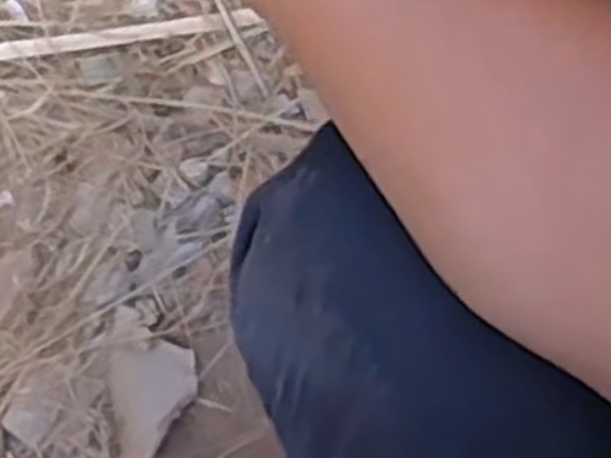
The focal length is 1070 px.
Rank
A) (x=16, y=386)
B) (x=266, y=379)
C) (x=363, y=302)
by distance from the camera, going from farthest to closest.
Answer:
(x=16, y=386) > (x=266, y=379) > (x=363, y=302)

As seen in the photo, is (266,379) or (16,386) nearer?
(266,379)

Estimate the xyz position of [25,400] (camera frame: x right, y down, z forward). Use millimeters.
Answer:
(-215, 133, 828)

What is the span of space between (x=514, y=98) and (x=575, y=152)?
24 mm

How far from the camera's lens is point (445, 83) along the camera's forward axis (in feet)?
1.058

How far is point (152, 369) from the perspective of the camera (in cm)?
82.5

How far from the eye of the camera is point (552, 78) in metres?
0.314

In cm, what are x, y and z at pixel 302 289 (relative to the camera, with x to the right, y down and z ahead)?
(-0.1, 2.4, 41.9)

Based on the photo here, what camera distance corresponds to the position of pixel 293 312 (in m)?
0.428

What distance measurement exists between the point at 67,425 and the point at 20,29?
0.322 meters

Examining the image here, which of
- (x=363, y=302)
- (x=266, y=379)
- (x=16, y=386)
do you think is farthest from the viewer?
(x=16, y=386)

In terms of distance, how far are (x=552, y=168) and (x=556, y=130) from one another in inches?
0.44

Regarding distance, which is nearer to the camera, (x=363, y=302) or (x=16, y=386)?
(x=363, y=302)

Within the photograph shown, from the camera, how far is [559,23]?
32.4cm

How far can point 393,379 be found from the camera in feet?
1.319

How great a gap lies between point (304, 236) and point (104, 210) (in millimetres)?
484

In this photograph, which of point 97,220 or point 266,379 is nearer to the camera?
point 266,379

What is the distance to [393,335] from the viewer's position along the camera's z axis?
39.7 cm

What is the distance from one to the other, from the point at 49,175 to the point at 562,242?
60.7 centimetres

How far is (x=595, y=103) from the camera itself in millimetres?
312

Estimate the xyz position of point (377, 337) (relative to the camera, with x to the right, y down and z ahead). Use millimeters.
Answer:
(27, 41, 402)

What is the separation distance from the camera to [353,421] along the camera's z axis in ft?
1.385

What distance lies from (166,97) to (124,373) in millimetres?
231
